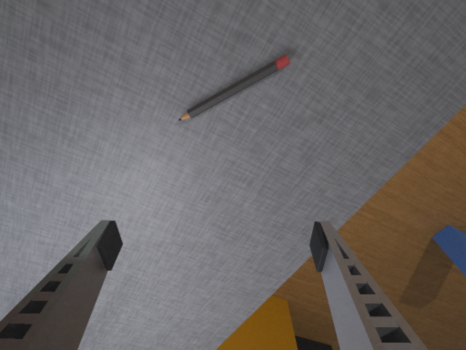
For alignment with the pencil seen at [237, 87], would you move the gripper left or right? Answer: Right.
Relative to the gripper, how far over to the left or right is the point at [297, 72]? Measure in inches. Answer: 2.9 inches right.
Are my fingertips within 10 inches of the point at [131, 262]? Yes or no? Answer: No.
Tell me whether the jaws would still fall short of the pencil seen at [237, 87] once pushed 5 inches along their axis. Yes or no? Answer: Yes.
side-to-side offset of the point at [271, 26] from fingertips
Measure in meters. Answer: 0.043 meters right.
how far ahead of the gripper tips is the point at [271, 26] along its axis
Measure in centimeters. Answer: 20.9 centimeters.
